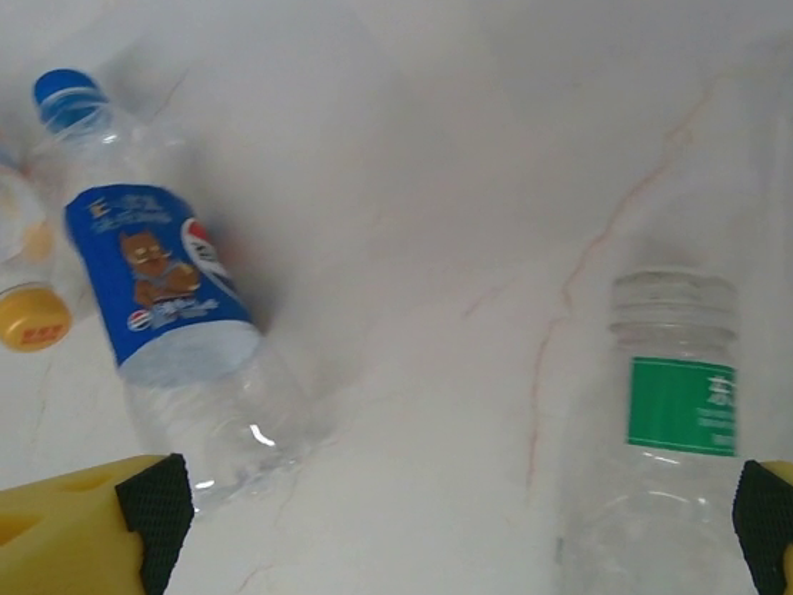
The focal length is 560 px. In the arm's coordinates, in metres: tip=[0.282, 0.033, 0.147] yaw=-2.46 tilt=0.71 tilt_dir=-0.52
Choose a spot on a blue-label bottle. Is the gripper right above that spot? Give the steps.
Blue-label bottle: pixel (163, 301)
Spot straight below the gripper: (559, 432)
Gap right in the picture ≈ -0.142 m
Gap up in the picture ≈ 0.048 m
Picture right, in the arm's axes = (cos(yaw), sin(yaw)) = (cos(-2.46), sin(-2.46)) = (-0.777, -0.630)
Picture up, in the arm's axes = (-sin(yaw), cos(yaw)) = (0.630, -0.777)
Move = gap right × picture right + gap up × picture up = -0.142 × (-0.777, -0.630) + 0.048 × (0.630, -0.777) = (0.141, 0.052) m
Goal = tip + move = (0.282, 0.033) + (0.141, 0.052) = (0.423, 0.085) m
Length of the move = √(0.141² + 0.052²) = 0.150 m
Lined up (within 0.02 m)? 0.150 ≥ 0.02, so no
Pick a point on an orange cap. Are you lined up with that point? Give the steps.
Orange cap: pixel (33, 321)
Spot straight below the gripper: (559, 432)
Gap right in the picture ≈ -0.236 m
Gap up in the picture ≈ 0.045 m
Picture right, in the arm's axes = (cos(yaw), sin(yaw)) = (cos(-2.46), sin(-2.46)) = (-0.777, -0.630)
Picture up, in the arm's axes = (-sin(yaw), cos(yaw)) = (0.630, -0.777)
Move = gap right × picture right + gap up × picture up = -0.236 × (-0.777, -0.630) + 0.045 × (0.630, -0.777) = (0.212, 0.114) m
Goal = tip + move = (0.282, 0.033) + (0.212, 0.114) = (0.494, 0.147) m
Length of the move = √(0.212² + 0.114²) = 0.241 m
Lined up (within 0.02 m)? 0.241 ≥ 0.02, so no
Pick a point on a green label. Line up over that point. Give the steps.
Green label: pixel (680, 408)
Spot straight below the gripper: (559, 432)
Gap right in the picture ≈ 0.041 m
Gap up in the picture ≈ 0.011 m
Picture right, in the arm's axes = (cos(yaw), sin(yaw)) = (cos(-2.46), sin(-2.46)) = (-0.777, -0.630)
Picture up, in the arm's axes = (-sin(yaw), cos(yaw)) = (0.630, -0.777)
Move = gap right × picture right + gap up × picture up = 0.041 × (-0.777, -0.630) + 0.011 × (0.630, -0.777) = (-0.025, -0.034) m
Goal = tip + move = (0.282, 0.033) + (-0.025, -0.034) = (0.257, -0.001) m
Length of the move = √((-0.025)² + (-0.034)²) = 0.042 m
Lined up to begin with (within 0.02 m)? 0.042 ≥ 0.02, so no
